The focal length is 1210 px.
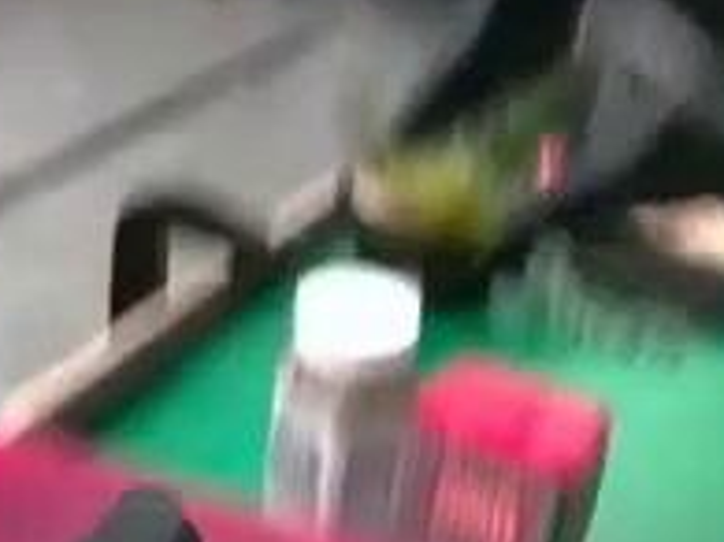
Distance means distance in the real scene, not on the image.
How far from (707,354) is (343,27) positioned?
3.992m

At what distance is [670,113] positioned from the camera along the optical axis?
34.6 centimetres

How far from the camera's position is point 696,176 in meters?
0.350

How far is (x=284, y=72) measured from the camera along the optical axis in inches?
158.20

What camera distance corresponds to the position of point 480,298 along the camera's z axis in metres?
0.692

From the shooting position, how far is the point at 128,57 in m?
3.931

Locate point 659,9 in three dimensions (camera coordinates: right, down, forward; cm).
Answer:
(8.9, -7.8, 36.3)

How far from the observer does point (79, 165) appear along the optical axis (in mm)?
3109

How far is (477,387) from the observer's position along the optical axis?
0.450m

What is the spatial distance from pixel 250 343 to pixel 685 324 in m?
0.258

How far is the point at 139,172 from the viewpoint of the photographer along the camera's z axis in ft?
10.187

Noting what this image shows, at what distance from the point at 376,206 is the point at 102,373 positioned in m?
0.184

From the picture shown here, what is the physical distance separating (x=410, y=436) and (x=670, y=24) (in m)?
0.175

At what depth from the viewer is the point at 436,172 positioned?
66.0cm

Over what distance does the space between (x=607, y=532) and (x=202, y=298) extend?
0.808 feet

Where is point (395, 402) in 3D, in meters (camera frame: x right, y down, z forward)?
(0.012, 0.049, 0.442)

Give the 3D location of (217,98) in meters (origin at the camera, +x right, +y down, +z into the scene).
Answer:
(-0.441, -0.522, 3.709)
